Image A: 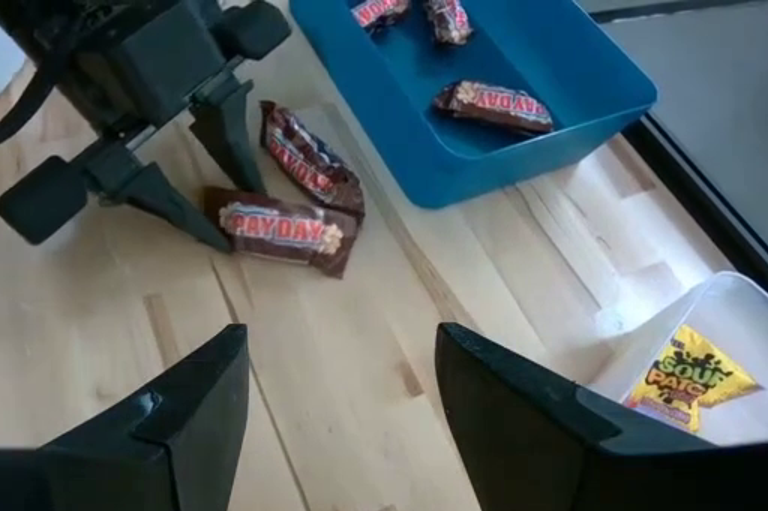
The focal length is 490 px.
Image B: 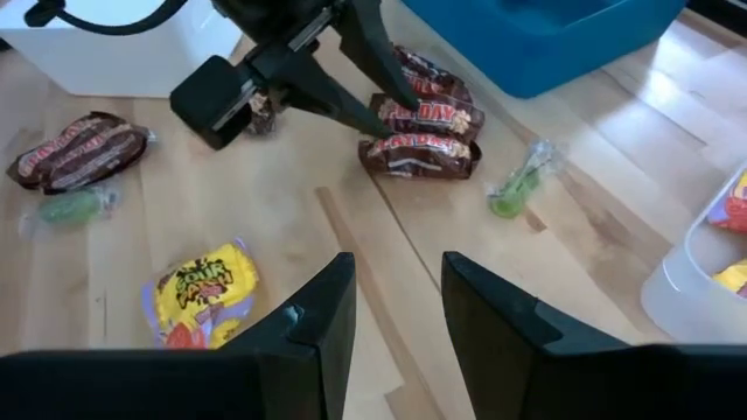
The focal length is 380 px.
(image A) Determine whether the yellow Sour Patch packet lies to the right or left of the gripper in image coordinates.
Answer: right
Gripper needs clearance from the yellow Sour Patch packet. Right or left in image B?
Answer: right
